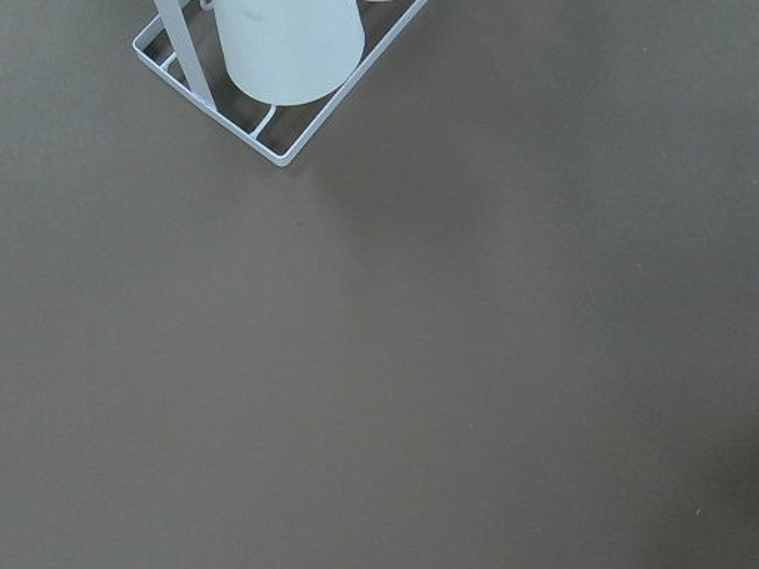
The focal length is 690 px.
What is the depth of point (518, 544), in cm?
39.1
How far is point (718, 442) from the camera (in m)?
0.40
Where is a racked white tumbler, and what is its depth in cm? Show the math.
Location: (285, 5)
Edge pixels: (220, 33), (356, 7)
Span in pixels = √((356 - 220)² + (33 - 7)²) = 138 px
Actual span ≈ 6.7 cm
Depth = focal length × actual span / span in pixels = 690 × 6.7 / 138 = 33.5 cm
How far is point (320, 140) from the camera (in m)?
0.45
